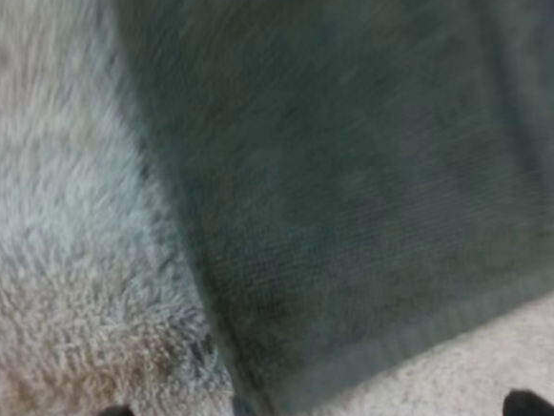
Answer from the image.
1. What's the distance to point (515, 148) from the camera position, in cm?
Point (515, 148) sits about 20 cm away.
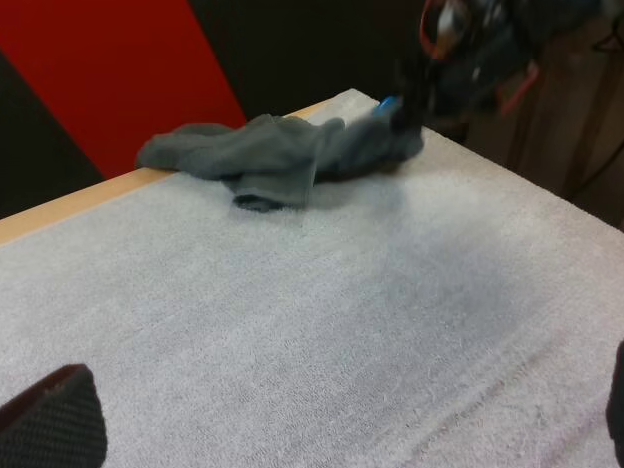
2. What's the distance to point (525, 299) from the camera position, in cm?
Point (525, 299) sits about 56 cm away.
